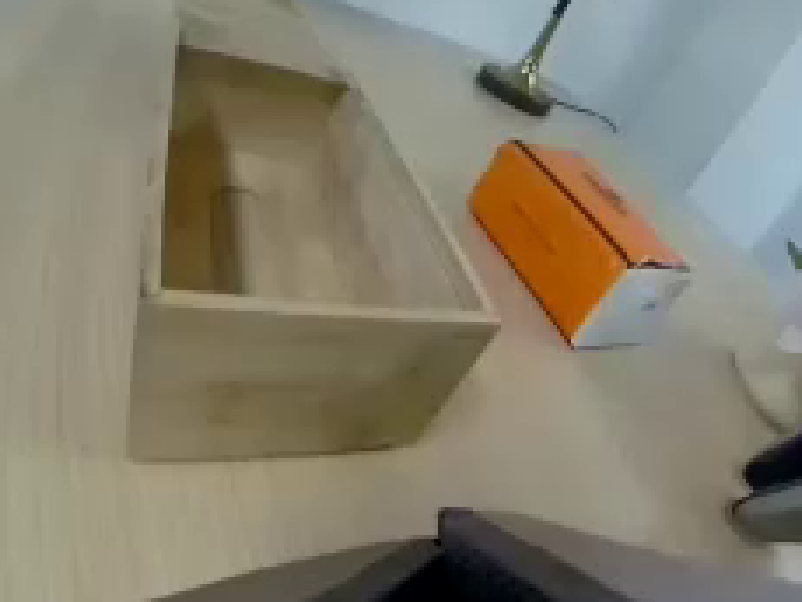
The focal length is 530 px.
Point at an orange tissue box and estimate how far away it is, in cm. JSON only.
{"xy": [576, 243], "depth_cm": 33.8}
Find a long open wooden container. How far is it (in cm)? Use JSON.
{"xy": [306, 362], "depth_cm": 15.9}
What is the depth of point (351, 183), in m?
0.293
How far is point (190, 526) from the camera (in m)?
0.154
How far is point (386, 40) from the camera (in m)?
0.761
